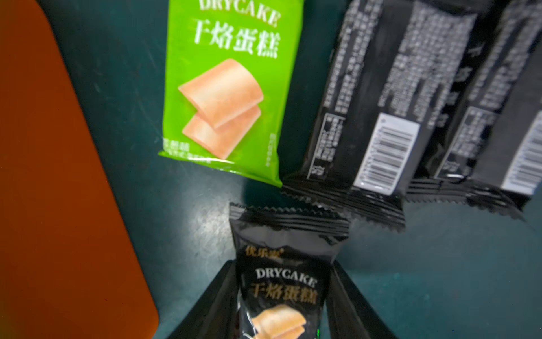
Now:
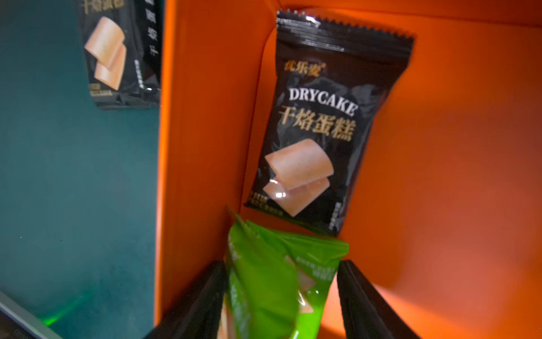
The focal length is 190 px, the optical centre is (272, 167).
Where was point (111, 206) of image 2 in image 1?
out of view
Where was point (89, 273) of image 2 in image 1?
out of view
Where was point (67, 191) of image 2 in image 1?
out of view
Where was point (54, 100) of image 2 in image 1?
out of view
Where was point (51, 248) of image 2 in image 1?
out of view
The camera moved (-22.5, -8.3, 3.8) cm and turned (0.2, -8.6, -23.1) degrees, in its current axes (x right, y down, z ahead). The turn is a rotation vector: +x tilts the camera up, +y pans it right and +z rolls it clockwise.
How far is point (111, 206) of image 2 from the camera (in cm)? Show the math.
In image 1: out of view, so can't triangulate
Depth ≈ 14.8 cm
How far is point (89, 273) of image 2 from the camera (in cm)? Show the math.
In image 1: out of view, so can't triangulate
Depth ≈ 17.1 cm
